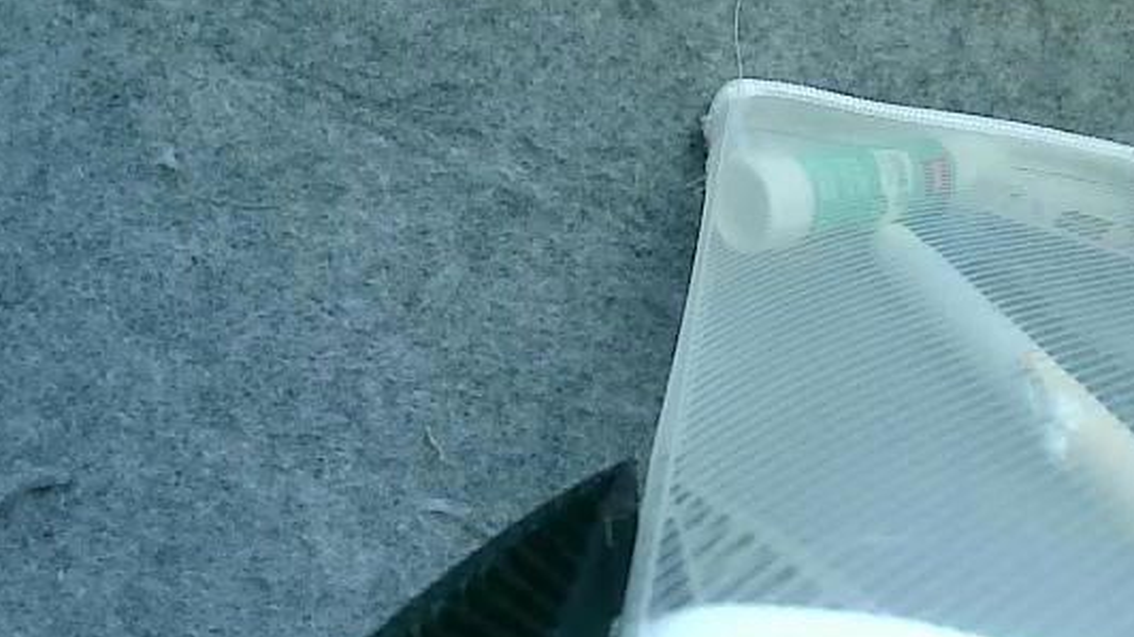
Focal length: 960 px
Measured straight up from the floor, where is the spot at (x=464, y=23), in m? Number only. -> 0.000
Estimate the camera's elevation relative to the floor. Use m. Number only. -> 0.263
